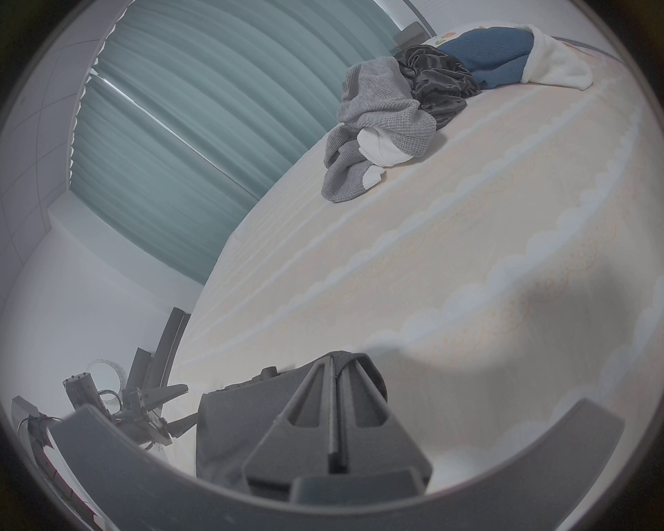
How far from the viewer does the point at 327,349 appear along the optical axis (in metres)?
0.13

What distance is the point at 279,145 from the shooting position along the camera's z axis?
1152mm

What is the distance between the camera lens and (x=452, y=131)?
6.23 inches

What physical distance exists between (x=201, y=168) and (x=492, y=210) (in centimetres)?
177.6

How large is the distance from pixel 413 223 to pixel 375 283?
59 millimetres

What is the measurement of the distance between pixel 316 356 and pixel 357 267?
8.2cm

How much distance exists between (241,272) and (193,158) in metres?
1.42

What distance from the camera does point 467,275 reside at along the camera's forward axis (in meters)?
0.09

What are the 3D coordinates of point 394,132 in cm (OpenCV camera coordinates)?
(6.8, -14.4, 16.0)

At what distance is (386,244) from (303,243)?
0.14m

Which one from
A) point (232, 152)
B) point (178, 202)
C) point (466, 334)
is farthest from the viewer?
point (178, 202)

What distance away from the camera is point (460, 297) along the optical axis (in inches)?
3.41

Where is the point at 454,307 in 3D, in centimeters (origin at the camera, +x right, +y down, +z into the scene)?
(6.8, 2.3, 8.6)

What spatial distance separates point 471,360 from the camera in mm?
67

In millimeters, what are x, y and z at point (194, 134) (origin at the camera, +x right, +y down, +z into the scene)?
(-1048, -1005, 963)

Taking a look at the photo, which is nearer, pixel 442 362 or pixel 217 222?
pixel 442 362

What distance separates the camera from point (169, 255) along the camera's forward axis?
1.76m

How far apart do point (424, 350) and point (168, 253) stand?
2.65m

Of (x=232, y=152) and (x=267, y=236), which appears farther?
(x=232, y=152)

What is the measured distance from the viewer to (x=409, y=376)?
8.4 centimetres

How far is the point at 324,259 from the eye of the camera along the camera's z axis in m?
0.20

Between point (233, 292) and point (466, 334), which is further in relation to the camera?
point (233, 292)

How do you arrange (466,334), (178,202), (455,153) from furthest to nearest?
(178,202) > (455,153) > (466,334)
